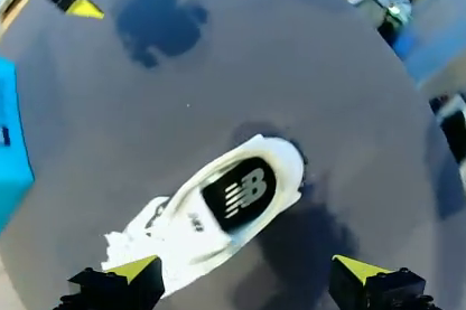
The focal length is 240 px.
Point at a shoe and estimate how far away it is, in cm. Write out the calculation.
Location: (196, 228)
Edge pixels: (184, 184), (231, 257)
Size in pixels = √((231 − 184)² + (257 − 184)²) = 87 px
True size ≈ 7.7 cm
Depth = focal length × true size ÷ size in pixels = 240 × 7.7 ÷ 87 = 21.2 cm
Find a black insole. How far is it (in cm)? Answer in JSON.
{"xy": [241, 195], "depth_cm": 25.4}
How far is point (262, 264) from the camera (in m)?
0.290
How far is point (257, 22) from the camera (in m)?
0.298
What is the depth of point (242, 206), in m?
0.253
